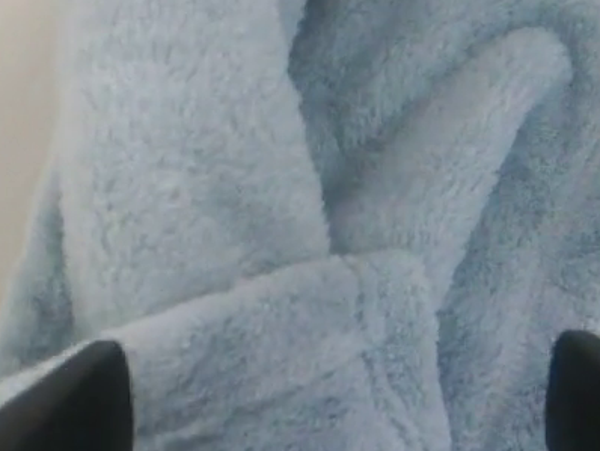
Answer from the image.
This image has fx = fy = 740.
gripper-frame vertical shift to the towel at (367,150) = up: 2.1 cm
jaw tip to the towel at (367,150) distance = 9.5 cm
